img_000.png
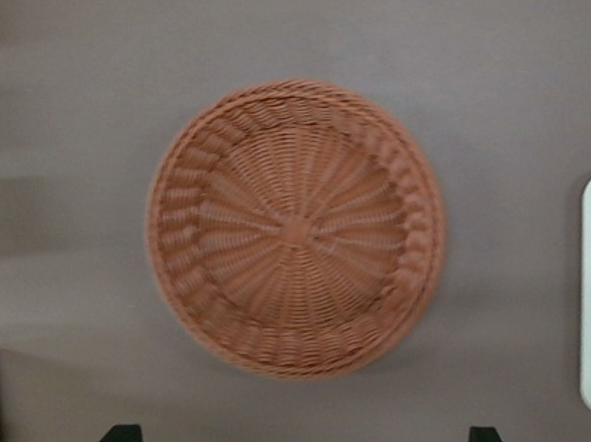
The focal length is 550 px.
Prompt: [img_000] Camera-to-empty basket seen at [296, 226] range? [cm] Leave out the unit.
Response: 57.9

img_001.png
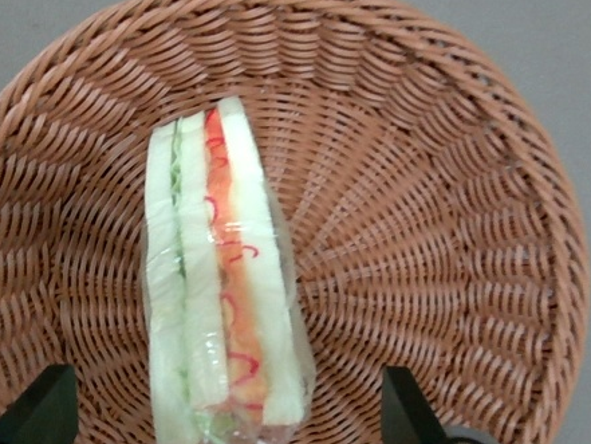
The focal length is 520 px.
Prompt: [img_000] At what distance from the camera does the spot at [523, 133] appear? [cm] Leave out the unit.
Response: 54.7

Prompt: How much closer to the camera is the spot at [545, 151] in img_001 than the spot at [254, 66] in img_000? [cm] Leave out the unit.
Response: 35.5

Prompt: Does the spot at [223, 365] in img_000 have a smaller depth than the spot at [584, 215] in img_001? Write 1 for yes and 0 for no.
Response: 0

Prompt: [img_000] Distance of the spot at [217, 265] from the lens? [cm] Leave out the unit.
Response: 59.9

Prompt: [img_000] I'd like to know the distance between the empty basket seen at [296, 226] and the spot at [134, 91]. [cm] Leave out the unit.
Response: 22.2

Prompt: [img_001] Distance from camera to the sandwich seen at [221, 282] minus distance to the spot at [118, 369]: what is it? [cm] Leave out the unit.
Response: -9.0

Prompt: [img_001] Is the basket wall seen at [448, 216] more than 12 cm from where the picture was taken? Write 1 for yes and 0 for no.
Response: 1

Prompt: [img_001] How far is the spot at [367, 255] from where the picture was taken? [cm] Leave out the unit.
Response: 27.1

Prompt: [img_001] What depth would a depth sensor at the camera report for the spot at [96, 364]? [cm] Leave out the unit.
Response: 27.2

